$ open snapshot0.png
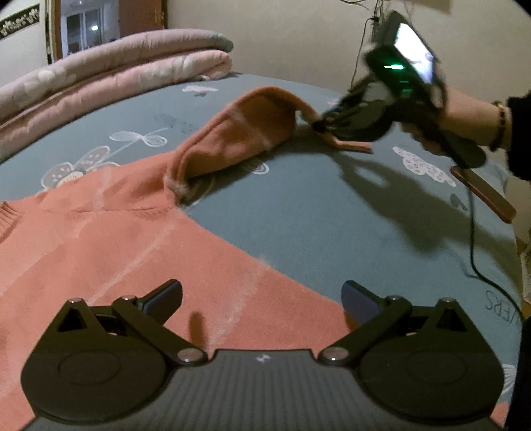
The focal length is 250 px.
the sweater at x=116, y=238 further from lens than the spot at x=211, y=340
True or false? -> True
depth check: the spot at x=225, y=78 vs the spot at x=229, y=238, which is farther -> The spot at x=225, y=78
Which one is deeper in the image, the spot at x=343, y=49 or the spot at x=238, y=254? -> The spot at x=343, y=49
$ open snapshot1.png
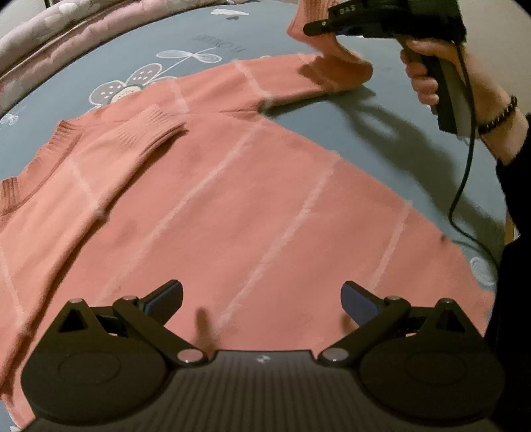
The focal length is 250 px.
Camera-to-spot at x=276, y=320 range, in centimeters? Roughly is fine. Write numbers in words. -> Seventeen centimetres
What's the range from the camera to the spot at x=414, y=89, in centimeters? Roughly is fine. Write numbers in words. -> Eighteen centimetres
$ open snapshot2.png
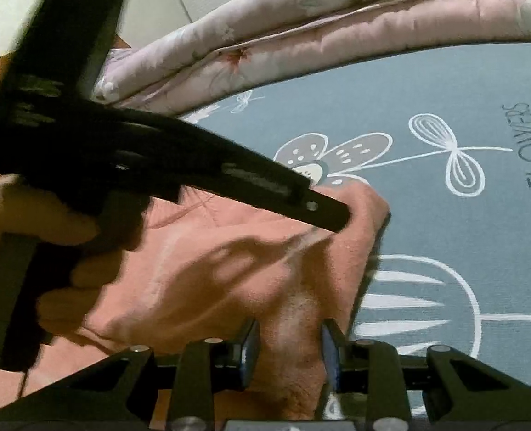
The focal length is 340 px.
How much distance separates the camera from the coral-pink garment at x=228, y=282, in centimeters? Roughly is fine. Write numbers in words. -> Twenty centimetres
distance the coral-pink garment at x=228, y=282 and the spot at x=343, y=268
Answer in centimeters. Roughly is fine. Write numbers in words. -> Seven centimetres
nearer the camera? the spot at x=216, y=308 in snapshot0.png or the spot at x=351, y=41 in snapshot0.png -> The spot at x=216, y=308 in snapshot0.png
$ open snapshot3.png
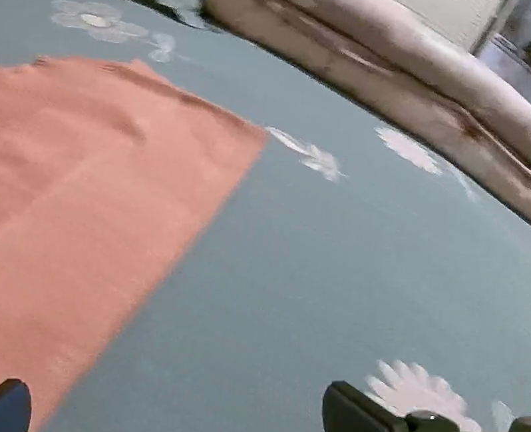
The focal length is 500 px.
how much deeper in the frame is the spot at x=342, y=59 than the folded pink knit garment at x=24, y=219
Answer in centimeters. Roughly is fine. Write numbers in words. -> Sixty-one centimetres
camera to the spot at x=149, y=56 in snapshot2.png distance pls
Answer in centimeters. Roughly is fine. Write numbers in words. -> Seventy-five centimetres
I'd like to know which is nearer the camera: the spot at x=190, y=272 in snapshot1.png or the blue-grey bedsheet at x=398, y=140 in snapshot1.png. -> The spot at x=190, y=272 in snapshot1.png
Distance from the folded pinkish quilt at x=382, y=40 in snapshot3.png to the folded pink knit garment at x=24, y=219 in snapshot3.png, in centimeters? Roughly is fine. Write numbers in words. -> Seventy-eight centimetres
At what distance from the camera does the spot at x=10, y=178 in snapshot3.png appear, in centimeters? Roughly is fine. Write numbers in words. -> Thirty-five centimetres
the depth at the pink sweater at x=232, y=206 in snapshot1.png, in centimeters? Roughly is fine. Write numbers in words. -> Twenty-one centimetres
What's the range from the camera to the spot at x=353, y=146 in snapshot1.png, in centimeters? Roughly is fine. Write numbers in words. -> Twenty-six centimetres
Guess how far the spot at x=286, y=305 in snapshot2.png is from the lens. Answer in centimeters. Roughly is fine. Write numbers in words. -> Sixteen centimetres
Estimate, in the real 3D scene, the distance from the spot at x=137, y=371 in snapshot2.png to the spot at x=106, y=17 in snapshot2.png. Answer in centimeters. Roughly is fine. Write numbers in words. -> Thirteen centimetres
